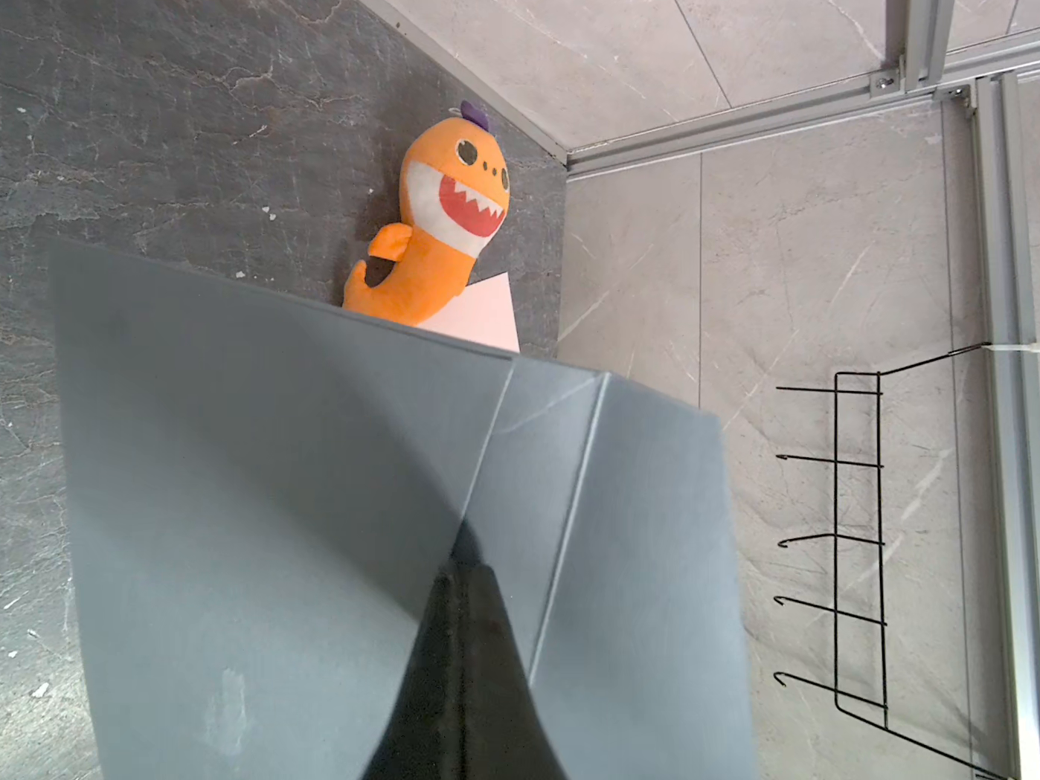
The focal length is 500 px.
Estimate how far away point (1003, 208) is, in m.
0.504
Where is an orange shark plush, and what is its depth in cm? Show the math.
Location: (452, 170)
Endpoints: (400, 202), (487, 242)
Span in pixels = sqrt((487 - 400)**2 + (242 - 202)**2) = 96 px
Actual span ~ 8.8 cm
Depth = focal length * actual span / span in pixels = 500 * 8.8 / 96 = 45.8 cm
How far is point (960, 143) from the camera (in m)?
0.546
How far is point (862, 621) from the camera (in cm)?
54.5
